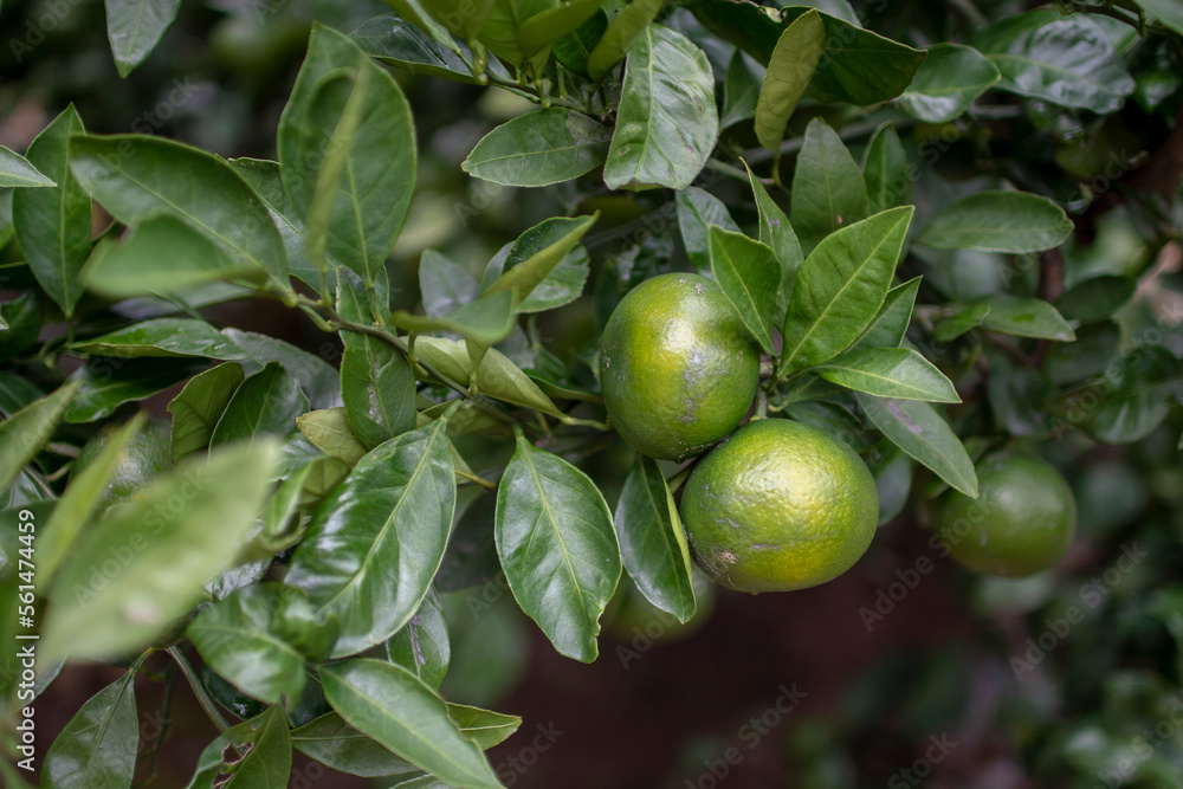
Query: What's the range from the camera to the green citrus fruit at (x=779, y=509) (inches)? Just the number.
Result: 11.2
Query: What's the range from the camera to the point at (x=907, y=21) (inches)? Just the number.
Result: 16.1
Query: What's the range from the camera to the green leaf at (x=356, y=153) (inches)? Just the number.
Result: 10.0
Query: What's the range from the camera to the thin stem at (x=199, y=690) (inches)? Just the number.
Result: 12.6
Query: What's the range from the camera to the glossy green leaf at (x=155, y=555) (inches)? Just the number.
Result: 7.7
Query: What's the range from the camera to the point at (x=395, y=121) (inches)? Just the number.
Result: 9.9
